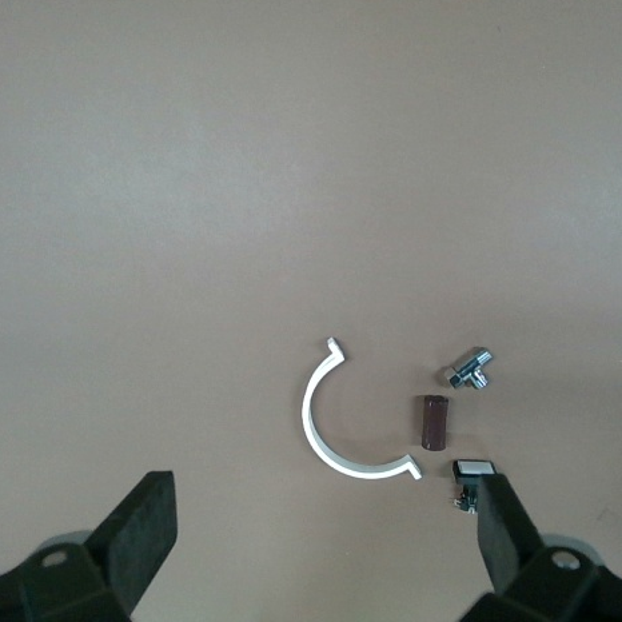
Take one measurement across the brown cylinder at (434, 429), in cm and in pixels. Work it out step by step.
True size ≈ 6.6 cm
Edge pixels: (433, 450), (436, 395)
Apparent size = sqrt((436 - 433)^2 + (450 - 395)^2) = 55 px
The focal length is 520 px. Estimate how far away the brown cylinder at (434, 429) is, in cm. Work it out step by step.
Depth = focal length * true size / apparent size = 520 * 6.6 / 55 = 62.4 cm
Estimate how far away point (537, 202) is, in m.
0.60
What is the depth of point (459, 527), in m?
0.66
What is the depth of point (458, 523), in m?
0.66
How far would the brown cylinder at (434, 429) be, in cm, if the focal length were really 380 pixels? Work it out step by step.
Depth = focal length * true size / apparent size = 380 * 6.6 / 55 = 45.6 cm
